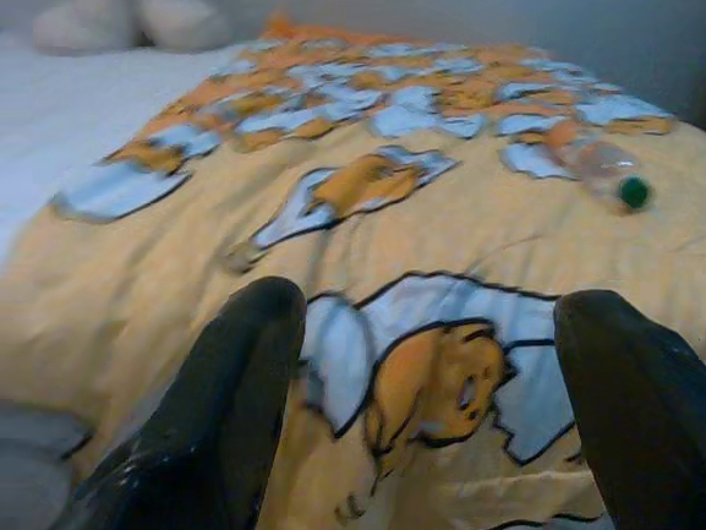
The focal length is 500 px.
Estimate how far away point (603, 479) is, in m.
0.085
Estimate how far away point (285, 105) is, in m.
0.802
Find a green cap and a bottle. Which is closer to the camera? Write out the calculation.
Green cap: at (634, 191), depth ≈ 49.1 cm
Bottle: at (601, 164), depth ≈ 54.0 cm
Compare the depths: 49.1 < 54.0
Closer to the camera: green cap
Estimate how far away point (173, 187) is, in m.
0.528
